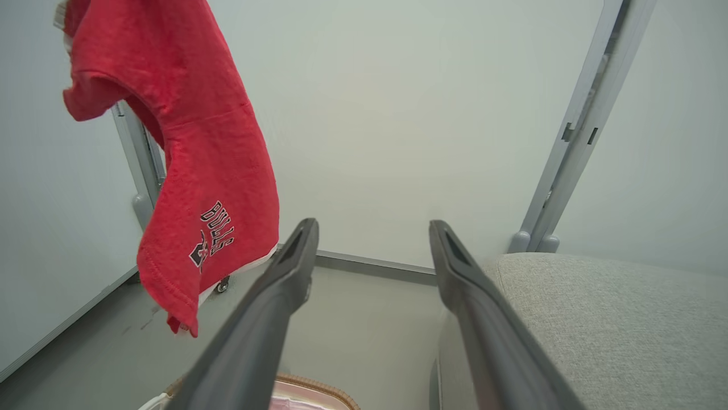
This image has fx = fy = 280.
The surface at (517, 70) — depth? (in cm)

53.9

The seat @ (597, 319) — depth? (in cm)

29.6

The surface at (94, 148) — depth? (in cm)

54.2

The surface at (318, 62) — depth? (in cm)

58.5

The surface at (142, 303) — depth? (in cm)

68.7

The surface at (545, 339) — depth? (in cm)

29.0

